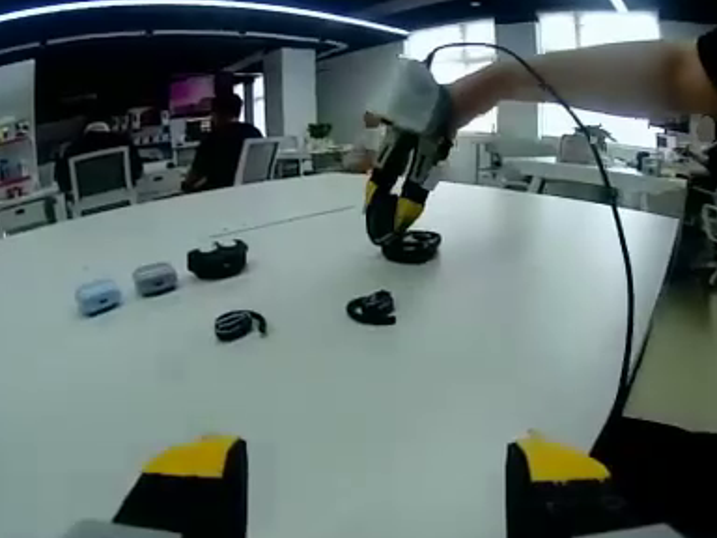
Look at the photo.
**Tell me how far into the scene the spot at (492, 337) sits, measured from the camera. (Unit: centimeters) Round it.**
28 cm.

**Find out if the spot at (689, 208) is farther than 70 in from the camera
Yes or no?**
yes

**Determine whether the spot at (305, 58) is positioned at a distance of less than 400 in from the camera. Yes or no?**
yes

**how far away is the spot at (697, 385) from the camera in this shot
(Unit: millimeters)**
Somewhere near 1160 mm.

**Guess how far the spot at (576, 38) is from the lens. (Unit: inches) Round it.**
144 in from the camera.

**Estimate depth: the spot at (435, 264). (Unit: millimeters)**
About 435 mm from the camera.

